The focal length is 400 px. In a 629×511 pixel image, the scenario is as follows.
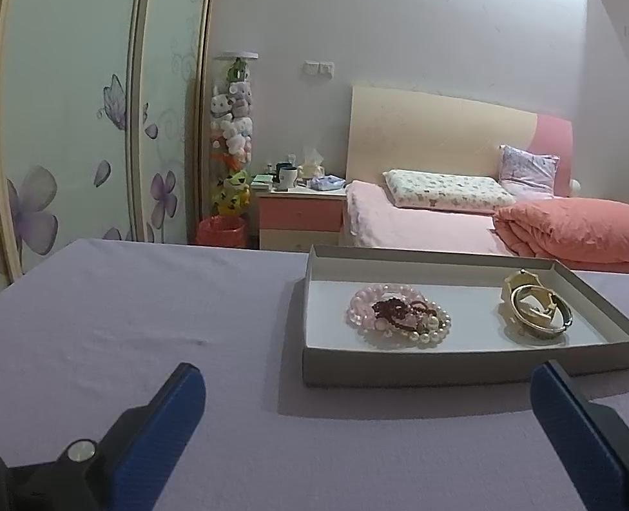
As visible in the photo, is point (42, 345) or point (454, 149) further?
point (454, 149)

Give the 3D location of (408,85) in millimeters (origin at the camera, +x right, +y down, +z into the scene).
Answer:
(521, -985, 2091)

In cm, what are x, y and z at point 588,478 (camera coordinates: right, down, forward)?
(5.9, 5.0, 6.2)

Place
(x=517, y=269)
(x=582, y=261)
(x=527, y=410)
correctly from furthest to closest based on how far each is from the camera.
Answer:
1. (x=582, y=261)
2. (x=517, y=269)
3. (x=527, y=410)

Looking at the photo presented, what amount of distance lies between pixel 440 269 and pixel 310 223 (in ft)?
5.240

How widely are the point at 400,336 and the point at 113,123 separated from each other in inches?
51.76

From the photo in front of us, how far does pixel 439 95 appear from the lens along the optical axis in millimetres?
2103

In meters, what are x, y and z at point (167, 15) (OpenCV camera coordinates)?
(-0.692, -1.050, 1.443)

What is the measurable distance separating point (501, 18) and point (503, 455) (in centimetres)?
252.7

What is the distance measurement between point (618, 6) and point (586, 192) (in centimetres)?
147.6

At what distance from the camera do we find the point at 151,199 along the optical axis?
63.39 inches

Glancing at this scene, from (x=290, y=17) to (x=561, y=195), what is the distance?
6.547ft

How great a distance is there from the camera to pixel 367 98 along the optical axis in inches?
81.64

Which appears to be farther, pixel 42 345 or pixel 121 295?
pixel 121 295

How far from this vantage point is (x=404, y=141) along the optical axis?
2137mm

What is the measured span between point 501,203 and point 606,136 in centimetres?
127.0

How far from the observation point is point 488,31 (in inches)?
76.68

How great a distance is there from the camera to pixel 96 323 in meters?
0.334

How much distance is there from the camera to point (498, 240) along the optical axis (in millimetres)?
1524

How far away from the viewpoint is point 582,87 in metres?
2.028

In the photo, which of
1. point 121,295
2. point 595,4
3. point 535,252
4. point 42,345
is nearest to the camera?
point 42,345

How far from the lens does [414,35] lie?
1.983m
